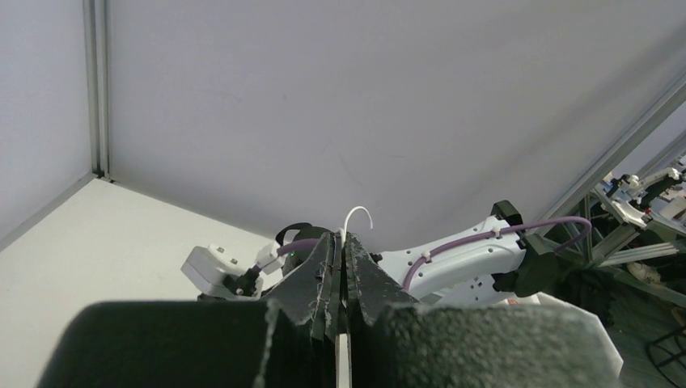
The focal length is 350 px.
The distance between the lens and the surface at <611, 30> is 572 mm.
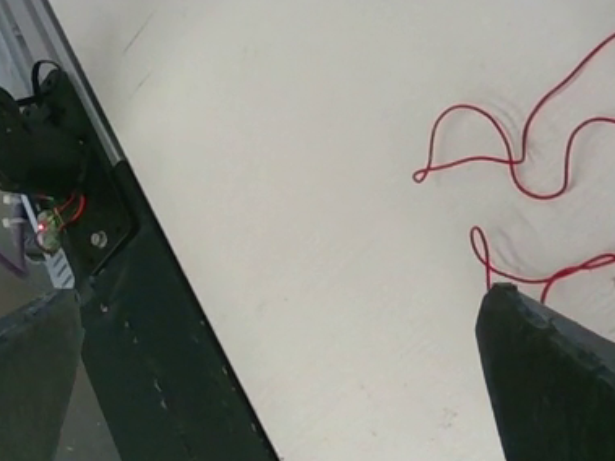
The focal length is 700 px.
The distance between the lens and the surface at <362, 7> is 455 mm.
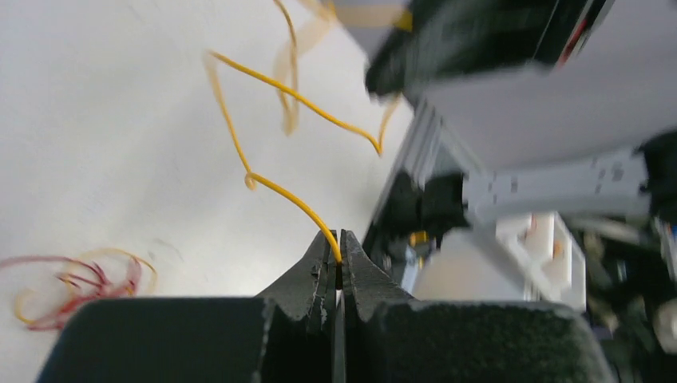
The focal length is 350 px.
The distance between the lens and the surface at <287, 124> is 491 mm.
